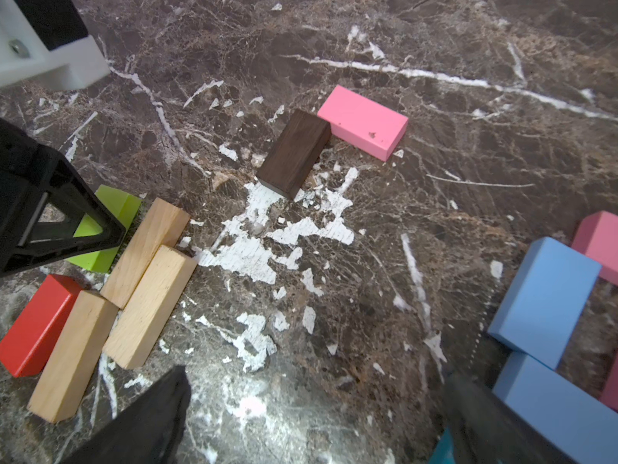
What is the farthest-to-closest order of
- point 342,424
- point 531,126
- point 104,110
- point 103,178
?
point 104,110
point 103,178
point 531,126
point 342,424

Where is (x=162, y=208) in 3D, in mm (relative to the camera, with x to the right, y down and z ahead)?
(-110, -17, 197)

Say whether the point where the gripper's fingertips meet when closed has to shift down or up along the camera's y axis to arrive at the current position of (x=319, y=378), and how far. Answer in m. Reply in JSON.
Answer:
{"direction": "down", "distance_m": 0.033}

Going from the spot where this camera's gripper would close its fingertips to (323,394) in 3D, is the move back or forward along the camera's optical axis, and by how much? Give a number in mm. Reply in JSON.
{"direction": "forward", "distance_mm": 62}

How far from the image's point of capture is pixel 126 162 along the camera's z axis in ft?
0.772

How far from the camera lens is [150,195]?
0.221 m

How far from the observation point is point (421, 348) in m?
0.154

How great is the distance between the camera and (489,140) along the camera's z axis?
181 millimetres

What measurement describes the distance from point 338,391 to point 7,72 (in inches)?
9.28

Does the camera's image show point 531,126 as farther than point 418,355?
Yes

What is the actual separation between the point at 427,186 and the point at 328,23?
0.562 ft

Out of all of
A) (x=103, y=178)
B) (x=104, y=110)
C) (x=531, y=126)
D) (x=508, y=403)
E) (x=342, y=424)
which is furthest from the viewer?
(x=104, y=110)

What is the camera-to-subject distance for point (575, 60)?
185 mm

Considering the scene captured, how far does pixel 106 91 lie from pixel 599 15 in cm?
43.0

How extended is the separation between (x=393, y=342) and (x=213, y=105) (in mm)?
231

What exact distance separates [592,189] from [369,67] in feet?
0.572

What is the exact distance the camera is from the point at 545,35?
0.640 ft

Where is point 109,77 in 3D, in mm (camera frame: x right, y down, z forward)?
(-203, -147, 270)

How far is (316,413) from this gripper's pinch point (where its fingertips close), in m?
0.079

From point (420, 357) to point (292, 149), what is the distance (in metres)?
0.153

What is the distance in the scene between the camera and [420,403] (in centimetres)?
14.7

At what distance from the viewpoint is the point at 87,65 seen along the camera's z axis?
6.34 inches

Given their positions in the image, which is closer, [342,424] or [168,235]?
[342,424]

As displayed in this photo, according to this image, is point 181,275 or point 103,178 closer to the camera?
point 181,275

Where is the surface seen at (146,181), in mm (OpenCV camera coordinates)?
(-139, -41, 226)

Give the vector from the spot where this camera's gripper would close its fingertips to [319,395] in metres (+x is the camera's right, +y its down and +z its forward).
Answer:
(0.004, 0.042, 0.063)

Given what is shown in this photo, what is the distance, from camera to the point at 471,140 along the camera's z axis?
183 mm
